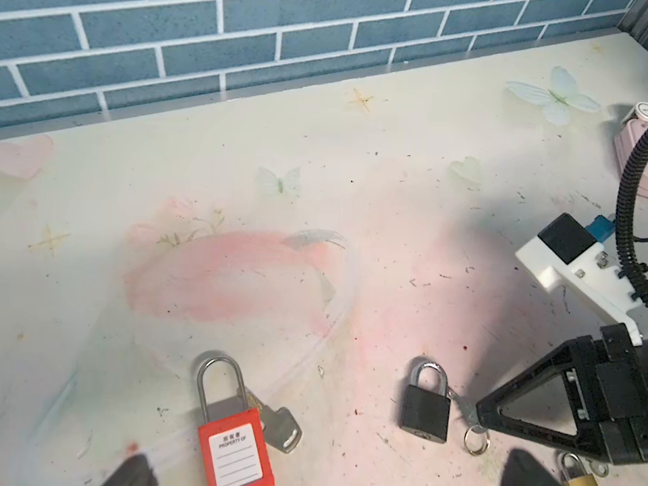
- Is the gripper to the left of the red padlock at pixel (237, 451) in the image?
= no
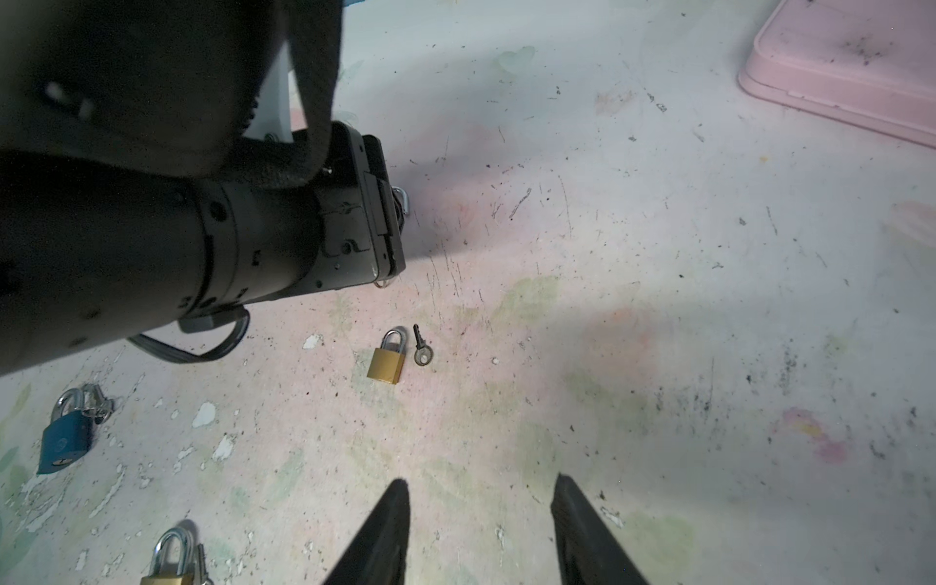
- Is the gripper to the left of the dark loose key at pixel (420, 349) in the image?
= no
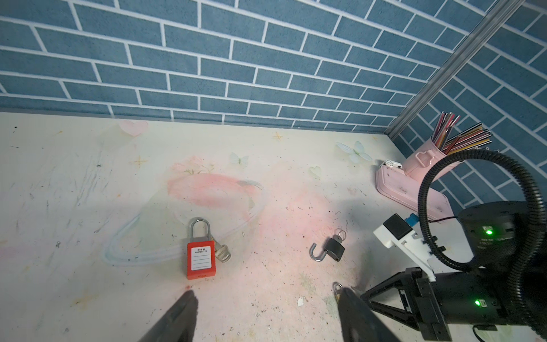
- Is the gripper to the left of the red padlock at pixel (200, 260) in the image?
= no
